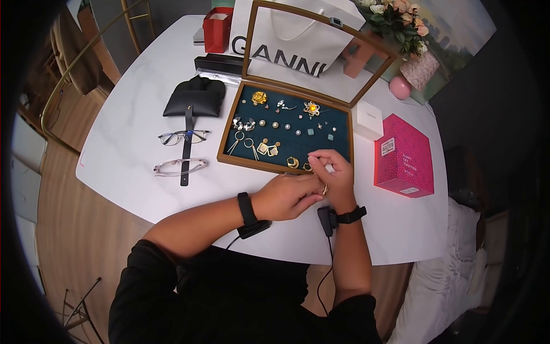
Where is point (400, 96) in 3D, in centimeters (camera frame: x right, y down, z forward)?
(58.1, -34.9, 66.0)

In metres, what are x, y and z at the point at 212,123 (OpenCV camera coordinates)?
(-0.179, -0.116, 0.425)

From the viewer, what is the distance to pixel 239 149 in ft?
1.344

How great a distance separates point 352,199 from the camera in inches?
14.13

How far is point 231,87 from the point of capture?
0.470 meters

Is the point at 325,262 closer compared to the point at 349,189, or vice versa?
the point at 349,189

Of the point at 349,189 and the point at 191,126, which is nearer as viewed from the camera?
the point at 349,189

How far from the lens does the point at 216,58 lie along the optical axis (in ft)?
1.616

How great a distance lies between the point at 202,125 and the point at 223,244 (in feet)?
0.985

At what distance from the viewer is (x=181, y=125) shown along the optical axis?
15.53 inches

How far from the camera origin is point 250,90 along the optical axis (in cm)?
45.6

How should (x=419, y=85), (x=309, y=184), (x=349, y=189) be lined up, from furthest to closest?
(x=419, y=85) → (x=349, y=189) → (x=309, y=184)

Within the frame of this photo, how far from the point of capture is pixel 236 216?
0.310 metres

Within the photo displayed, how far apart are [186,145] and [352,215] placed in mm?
429

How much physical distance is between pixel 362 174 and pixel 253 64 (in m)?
0.495

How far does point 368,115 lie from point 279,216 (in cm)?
41.8

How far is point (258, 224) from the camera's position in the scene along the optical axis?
34.2 cm

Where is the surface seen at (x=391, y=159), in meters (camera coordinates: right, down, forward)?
(0.313, -0.024, 0.428)

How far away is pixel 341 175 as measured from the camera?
1.113ft

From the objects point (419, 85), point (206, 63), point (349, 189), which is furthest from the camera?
point (419, 85)

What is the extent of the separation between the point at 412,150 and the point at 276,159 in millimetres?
418

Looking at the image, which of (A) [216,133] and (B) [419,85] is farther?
(B) [419,85]

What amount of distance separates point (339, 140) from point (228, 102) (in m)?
0.328
